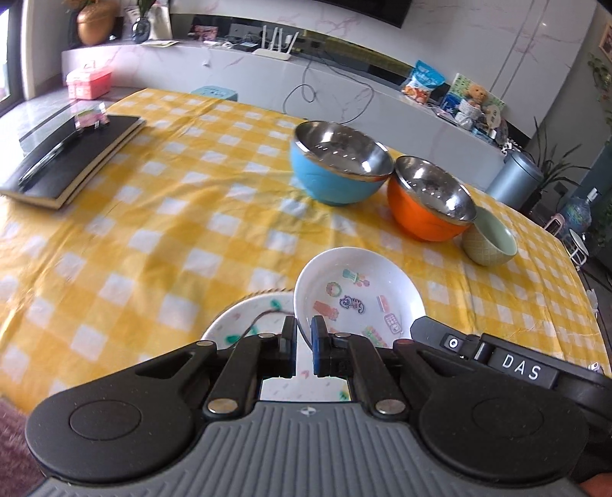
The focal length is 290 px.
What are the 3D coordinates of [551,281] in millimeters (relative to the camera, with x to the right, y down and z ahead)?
(487, 52, 410)

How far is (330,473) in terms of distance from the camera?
40mm

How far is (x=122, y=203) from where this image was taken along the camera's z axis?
25.7 centimetres

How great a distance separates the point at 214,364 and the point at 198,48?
164.4 centimetres

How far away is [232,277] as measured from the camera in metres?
0.241

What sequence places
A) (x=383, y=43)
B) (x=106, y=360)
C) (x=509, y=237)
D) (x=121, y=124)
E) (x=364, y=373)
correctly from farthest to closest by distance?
(x=383, y=43), (x=509, y=237), (x=121, y=124), (x=106, y=360), (x=364, y=373)

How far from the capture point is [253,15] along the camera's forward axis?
3.871ft

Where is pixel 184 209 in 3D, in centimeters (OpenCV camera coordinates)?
(-12.6, -4.8, 27.5)

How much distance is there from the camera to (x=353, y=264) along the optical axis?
0.199 m

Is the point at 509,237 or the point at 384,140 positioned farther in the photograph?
the point at 384,140

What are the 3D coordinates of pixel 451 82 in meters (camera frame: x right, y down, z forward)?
(0.855, -1.023, 1.302)

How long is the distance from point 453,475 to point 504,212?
644 mm

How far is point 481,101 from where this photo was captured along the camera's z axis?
1.269 meters

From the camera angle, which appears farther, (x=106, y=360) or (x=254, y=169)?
(x=254, y=169)

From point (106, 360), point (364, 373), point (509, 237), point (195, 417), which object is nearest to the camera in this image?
point (195, 417)

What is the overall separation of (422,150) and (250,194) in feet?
4.647

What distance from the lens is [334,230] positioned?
1.036ft

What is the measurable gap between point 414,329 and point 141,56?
1866mm

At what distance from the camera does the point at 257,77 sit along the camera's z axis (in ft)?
4.110

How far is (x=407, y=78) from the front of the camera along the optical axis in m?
1.364

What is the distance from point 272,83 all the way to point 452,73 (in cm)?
104.9

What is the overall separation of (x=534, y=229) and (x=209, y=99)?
78.6 centimetres

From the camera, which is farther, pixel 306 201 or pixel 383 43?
pixel 383 43
